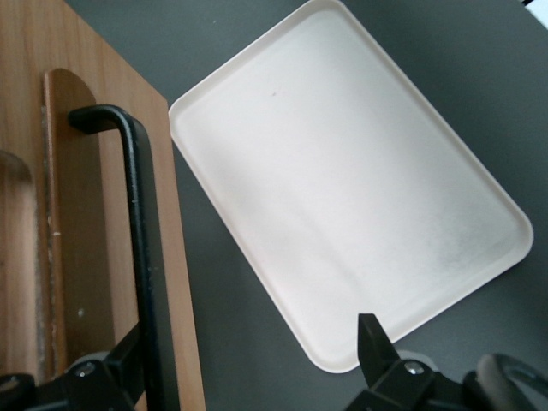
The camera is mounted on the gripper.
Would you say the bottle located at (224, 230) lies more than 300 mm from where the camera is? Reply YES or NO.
Not visible
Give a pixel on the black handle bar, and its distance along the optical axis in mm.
(141, 257), 128 mm
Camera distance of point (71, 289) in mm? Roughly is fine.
134
